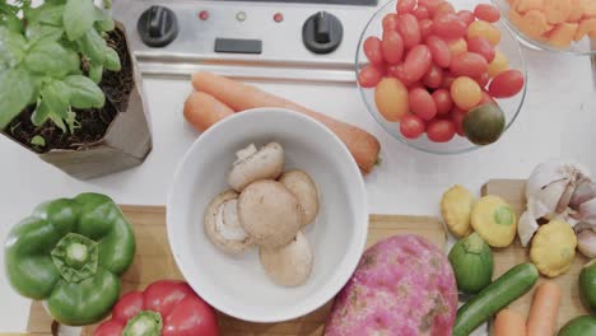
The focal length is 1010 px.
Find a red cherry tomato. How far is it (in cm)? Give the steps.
Pixel: (506, 84)
Edge pixels: (489, 92), (522, 75)
Size in pixels = √((522 − 489)² + (92 − 75)²) = 37 px
True size ≈ 2.8 cm
Depth = focal length × true size ÷ size in pixels = 1010 × 2.8 ÷ 37 = 76.4 cm
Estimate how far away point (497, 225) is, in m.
0.769
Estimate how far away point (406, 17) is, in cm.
76.7
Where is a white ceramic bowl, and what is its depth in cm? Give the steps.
Pixel: (246, 269)
Edge pixels: (236, 315), (302, 116)
Size in pixels = √((302 − 236)² + (315 − 116)²) = 210 px
True size ≈ 15.4 cm
Depth = focal length × true size ÷ size in pixels = 1010 × 15.4 ÷ 210 = 74.1 cm
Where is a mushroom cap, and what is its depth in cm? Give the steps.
Pixel: (269, 213)
Edge pixels: (251, 183), (287, 243)
Size in pixels = √((287 − 251)² + (243 − 183)²) = 70 px
True size ≈ 4.9 cm
Depth = focal length × true size ÷ size in pixels = 1010 × 4.9 ÷ 70 = 70.7 cm
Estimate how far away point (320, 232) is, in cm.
77.2
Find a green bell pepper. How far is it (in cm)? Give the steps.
Pixel: (71, 256)
Edge pixels: (38, 299), (113, 203)
Size in pixels = √((113 − 38)² + (299 − 203)²) = 122 px
True size ≈ 8.9 cm
Depth = focal length × true size ÷ size in pixels = 1010 × 8.9 ÷ 122 = 73.7 cm
